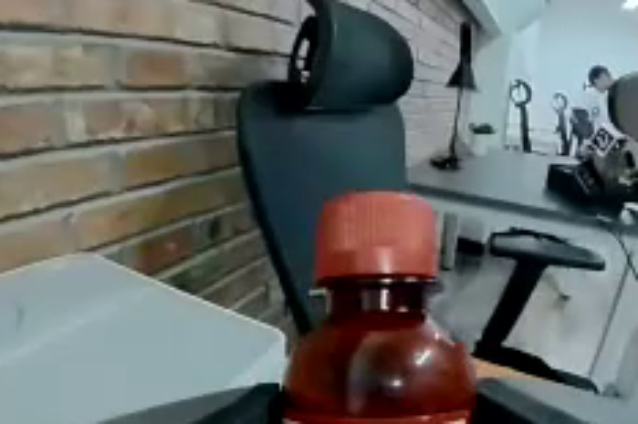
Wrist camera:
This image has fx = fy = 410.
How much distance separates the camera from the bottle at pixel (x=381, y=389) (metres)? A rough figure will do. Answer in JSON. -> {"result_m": 0.07}
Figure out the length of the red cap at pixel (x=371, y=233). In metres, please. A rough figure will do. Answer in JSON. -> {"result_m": 0.03}
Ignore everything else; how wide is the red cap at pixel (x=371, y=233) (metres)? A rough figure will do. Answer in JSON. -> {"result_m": 0.02}
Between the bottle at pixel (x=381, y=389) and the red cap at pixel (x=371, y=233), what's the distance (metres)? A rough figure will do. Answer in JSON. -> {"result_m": 0.03}
